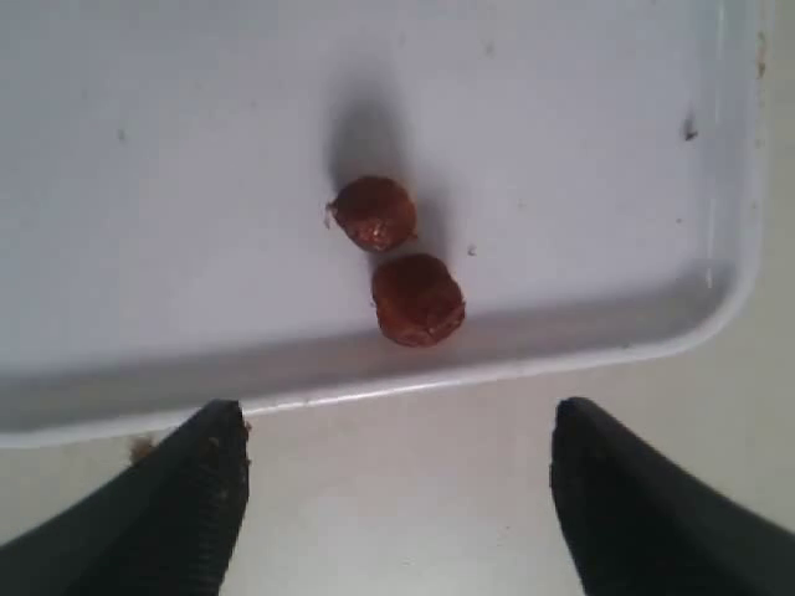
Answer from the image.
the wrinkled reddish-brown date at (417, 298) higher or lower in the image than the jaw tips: higher
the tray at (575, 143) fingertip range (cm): 11.0
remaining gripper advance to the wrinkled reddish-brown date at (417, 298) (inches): 2.3
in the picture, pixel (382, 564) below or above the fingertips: below
